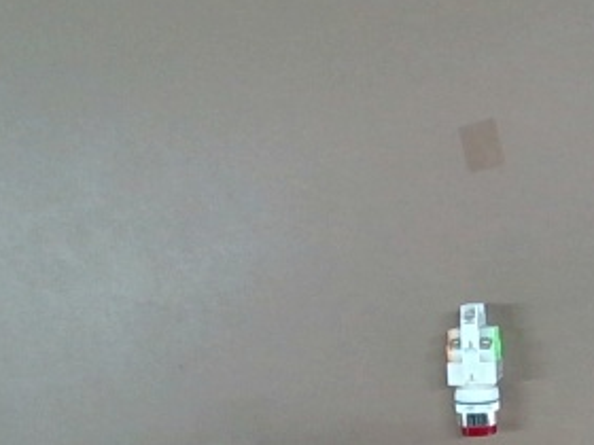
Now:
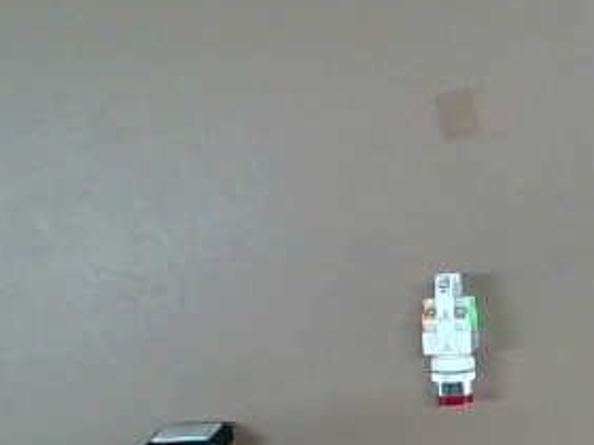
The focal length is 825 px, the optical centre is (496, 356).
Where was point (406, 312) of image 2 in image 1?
[430, 342]
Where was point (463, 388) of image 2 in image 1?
[487, 419]
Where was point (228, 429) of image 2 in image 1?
out of view
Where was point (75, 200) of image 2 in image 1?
[98, 229]
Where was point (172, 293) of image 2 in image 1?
[194, 322]
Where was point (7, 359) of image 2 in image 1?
[26, 388]
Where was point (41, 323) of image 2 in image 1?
[61, 352]
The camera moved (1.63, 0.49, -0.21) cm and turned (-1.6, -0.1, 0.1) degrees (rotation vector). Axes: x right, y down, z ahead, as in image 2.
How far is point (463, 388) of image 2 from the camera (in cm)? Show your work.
Same point in image 1: (487, 419)
Lens distortion: small
Without the rotation = (487, 419) rotated by (1.6, 0.1, -0.1) degrees = (489, 396)
Disparity in x = 489 − 463 = 26 px
Pixels from centre = 489 − 496 = -7 px
Depth = (focal length × move right − pixels from centre × move ahead) ÷ disparity = (825 × 1.63 − (-7) × (-0.21)) ÷ 26 = (1344.75 − 1.47) ÷ 26 = 1343.28 ÷ 26 = 51.7 cm
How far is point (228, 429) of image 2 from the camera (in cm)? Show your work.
Same point in image 1: out of view, so can't triangulate
Depth ≈ 56.2 cm
